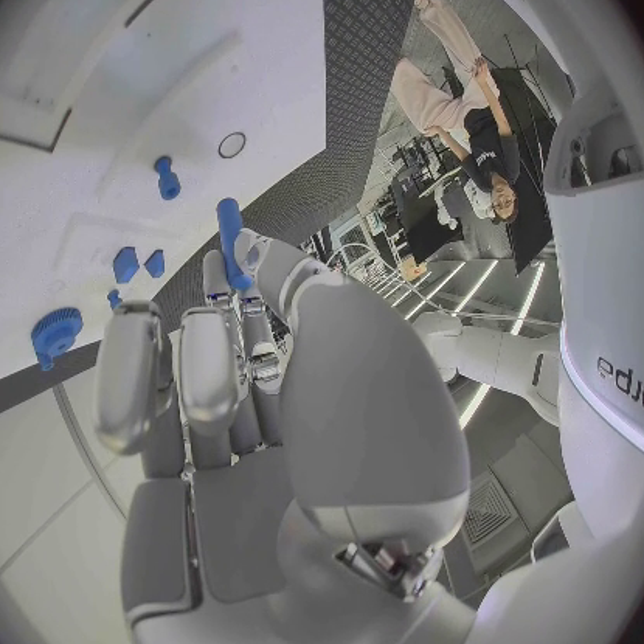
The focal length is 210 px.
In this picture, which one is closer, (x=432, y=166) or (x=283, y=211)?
(x=283, y=211)

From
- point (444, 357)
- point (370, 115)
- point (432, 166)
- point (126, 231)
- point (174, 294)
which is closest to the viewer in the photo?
point (126, 231)

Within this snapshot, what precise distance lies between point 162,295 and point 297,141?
0.874 feet

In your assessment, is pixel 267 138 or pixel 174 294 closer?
pixel 267 138

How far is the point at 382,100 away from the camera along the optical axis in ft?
0.587

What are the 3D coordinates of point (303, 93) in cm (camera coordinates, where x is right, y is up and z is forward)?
(-1.0, 13.7, 12.1)

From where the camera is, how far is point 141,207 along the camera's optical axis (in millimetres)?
105

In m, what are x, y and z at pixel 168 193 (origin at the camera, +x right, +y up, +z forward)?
(-0.087, 0.060, 0.090)

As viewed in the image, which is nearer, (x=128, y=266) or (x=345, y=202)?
(x=128, y=266)

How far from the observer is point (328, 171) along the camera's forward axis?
0.276 metres

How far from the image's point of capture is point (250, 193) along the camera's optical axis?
7.78 inches

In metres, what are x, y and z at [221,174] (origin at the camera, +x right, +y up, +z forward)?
(-0.081, 0.098, 0.142)

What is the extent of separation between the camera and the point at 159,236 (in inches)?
5.77

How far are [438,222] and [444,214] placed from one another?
0.265m

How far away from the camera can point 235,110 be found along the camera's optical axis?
0.325ft

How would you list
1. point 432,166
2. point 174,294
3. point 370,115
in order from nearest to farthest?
point 370,115, point 174,294, point 432,166

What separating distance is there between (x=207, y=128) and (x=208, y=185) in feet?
0.174

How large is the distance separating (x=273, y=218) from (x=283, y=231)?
0.296 feet

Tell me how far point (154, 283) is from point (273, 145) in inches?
7.78

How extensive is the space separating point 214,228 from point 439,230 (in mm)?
3185

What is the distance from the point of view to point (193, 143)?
9.7 cm

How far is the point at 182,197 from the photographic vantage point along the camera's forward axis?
13.1 centimetres

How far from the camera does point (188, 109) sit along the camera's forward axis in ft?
0.247
